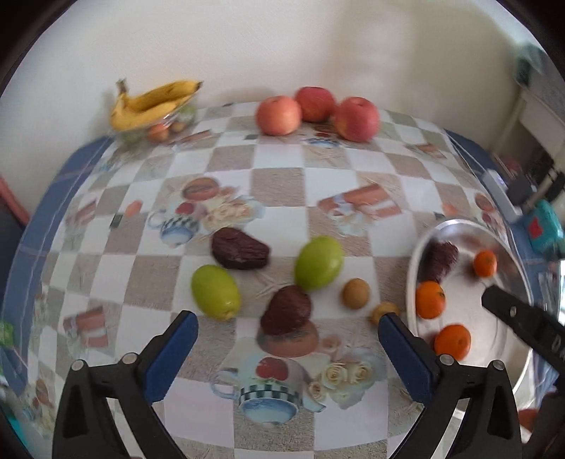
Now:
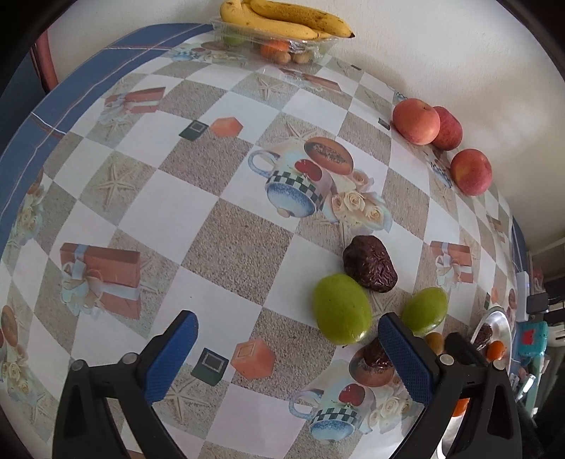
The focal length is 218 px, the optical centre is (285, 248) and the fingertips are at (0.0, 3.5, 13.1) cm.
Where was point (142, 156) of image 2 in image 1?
[93, 250]
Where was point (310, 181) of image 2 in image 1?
[187, 216]
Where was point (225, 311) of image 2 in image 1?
[150, 323]
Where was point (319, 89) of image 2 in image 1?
[191, 145]
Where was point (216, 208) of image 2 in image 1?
[135, 262]
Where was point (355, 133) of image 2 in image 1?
[220, 161]
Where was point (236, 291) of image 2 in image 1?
[154, 307]
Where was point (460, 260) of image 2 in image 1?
[368, 200]
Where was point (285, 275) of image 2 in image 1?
[181, 285]
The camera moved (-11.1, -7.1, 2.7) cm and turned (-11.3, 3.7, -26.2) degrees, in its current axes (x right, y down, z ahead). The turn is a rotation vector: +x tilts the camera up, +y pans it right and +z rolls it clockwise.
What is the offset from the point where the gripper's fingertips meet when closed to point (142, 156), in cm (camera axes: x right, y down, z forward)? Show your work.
Same point in image 1: (93, 250)
Lens distortion: too large to triangulate
Estimated depth ≈ 15.1 cm
Right of the camera ≈ -12.8 cm
Down from the camera ≈ -8.2 cm
Offset = (right, down, depth) - fingertips = (-12.8, -8.2, 15.1) - (0.0, 3.5, 13.1) = (-12.8, -11.7, 2.0) cm
Would the fingertips close on that exact spot? no
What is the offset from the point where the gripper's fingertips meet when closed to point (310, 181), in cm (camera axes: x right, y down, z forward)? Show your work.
Same point in image 1: (187, 216)
Lens distortion: too large to triangulate
Estimated depth ≈ 18.2 cm
Right of the camera ≈ 2.1 cm
Down from the camera ≈ -5.8 cm
Offset = (right, down, depth) - fingertips = (2.1, -5.8, 18.2) - (0.0, 3.5, 13.1) = (2.1, -9.3, 5.1) cm
Would the fingertips close on that exact spot? no
